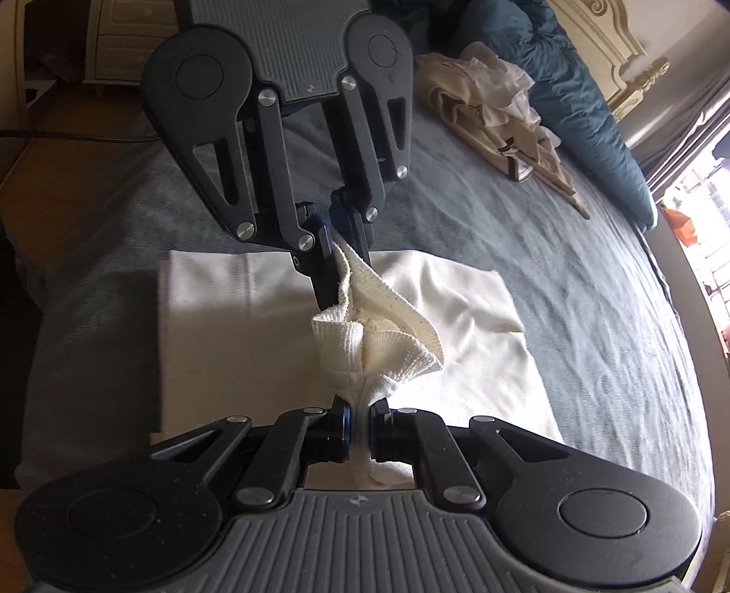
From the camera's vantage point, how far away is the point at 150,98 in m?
0.09

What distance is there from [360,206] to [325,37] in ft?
0.25

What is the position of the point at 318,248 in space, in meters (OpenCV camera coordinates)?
(-0.020, -0.020, 0.148)

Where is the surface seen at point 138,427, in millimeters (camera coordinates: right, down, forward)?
(-133, 76, 166)

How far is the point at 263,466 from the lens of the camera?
0.06 meters

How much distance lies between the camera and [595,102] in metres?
0.89

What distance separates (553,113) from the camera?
85.3 cm

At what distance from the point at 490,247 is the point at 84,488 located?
460mm

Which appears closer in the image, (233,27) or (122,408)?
(233,27)

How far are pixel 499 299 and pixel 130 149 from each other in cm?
40.6

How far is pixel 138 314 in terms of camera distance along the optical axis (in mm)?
198

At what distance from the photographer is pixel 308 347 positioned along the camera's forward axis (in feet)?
0.77

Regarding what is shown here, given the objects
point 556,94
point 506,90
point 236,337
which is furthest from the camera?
point 556,94

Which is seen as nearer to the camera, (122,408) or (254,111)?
(254,111)

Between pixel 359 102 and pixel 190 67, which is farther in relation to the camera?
pixel 359 102

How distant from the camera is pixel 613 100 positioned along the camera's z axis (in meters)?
1.30

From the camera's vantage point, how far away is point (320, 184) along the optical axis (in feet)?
1.13

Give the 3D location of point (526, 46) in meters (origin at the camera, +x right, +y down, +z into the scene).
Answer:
(0.452, -0.705, 0.724)

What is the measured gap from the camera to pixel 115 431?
0.16 metres

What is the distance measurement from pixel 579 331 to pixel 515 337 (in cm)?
21.4

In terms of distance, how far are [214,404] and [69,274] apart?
0.472 ft

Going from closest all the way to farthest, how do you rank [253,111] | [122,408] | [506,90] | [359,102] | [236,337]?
[253,111], [359,102], [122,408], [236,337], [506,90]

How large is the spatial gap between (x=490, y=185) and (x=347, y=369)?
52.2 cm
